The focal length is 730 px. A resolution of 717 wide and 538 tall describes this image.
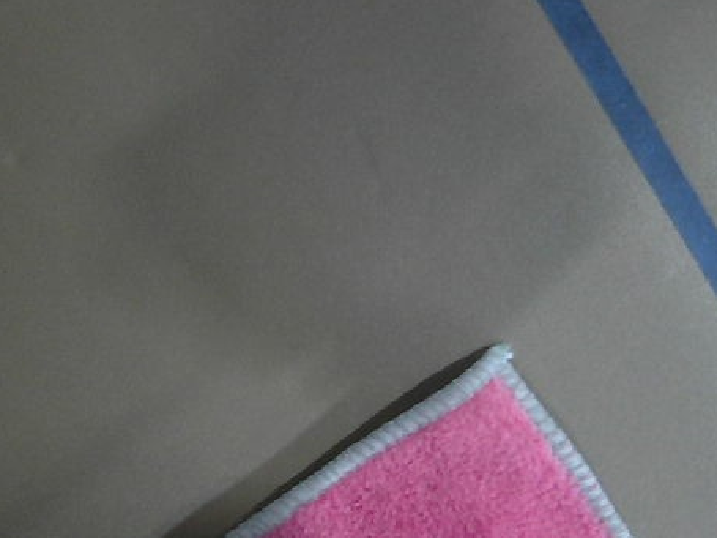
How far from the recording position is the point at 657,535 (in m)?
0.216

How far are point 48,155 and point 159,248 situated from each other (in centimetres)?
3.5

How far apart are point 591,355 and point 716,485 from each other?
5.9cm

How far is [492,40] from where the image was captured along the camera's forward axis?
0.197 m

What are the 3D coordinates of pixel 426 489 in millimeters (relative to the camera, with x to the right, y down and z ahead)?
(19, 62, 204)

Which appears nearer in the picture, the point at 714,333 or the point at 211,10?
the point at 211,10

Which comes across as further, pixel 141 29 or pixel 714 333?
pixel 714 333

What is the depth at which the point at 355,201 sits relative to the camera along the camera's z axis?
7.74 inches

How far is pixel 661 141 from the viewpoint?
205 mm

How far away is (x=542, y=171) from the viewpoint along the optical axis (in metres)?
0.202

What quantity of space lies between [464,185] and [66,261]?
10.6 centimetres

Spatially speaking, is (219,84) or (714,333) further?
(714,333)

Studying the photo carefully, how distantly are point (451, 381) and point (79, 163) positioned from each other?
114 millimetres

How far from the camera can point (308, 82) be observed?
0.631 feet

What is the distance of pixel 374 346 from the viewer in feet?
0.659

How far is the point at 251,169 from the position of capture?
193mm

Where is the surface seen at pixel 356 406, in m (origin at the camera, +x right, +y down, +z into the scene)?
(0.000, 0.038, 0.202)

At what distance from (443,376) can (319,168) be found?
0.067m

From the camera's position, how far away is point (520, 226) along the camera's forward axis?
20.3 centimetres

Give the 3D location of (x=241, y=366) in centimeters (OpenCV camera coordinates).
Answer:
(-3.1, 2.6, 19.7)

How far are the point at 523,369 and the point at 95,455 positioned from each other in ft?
0.392
